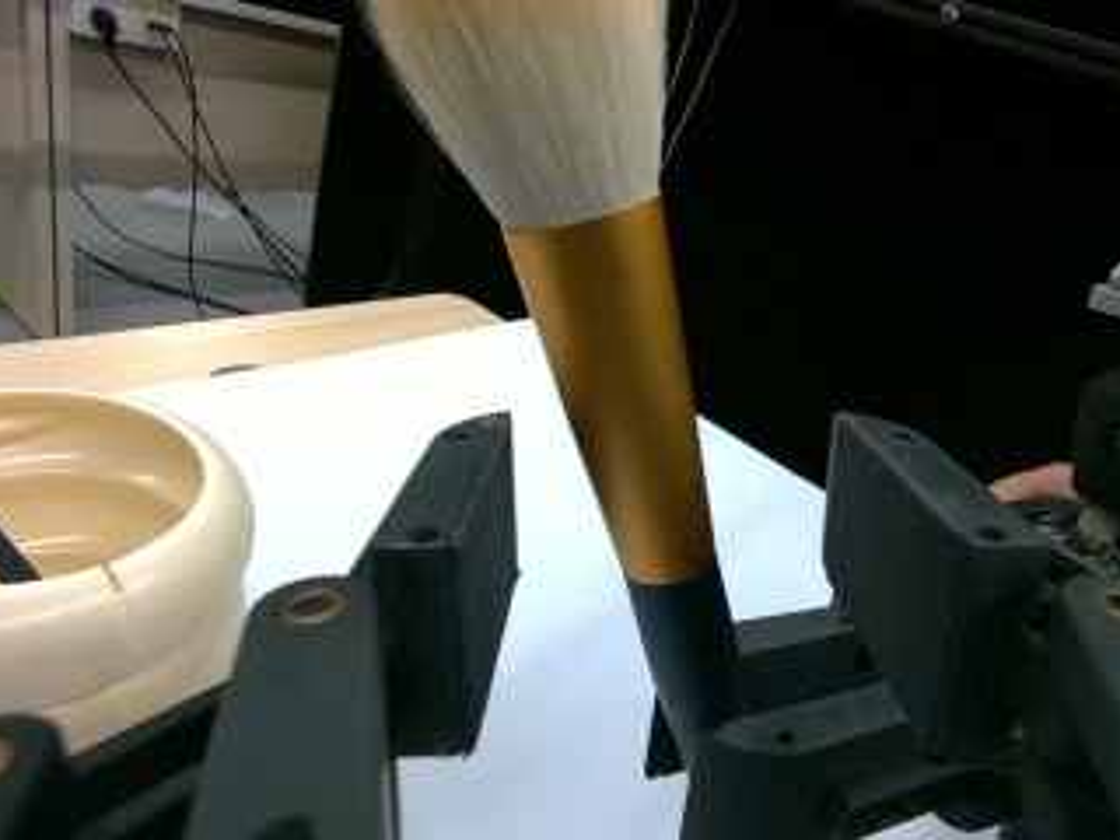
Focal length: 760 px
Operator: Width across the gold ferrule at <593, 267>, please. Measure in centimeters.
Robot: 1.5 cm.
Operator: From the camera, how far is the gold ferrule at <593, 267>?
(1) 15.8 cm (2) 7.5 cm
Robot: 2
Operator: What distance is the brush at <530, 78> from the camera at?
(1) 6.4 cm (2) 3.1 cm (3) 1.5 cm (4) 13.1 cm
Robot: 1
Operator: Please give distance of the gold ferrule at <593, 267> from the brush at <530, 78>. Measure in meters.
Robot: 0.019 m.
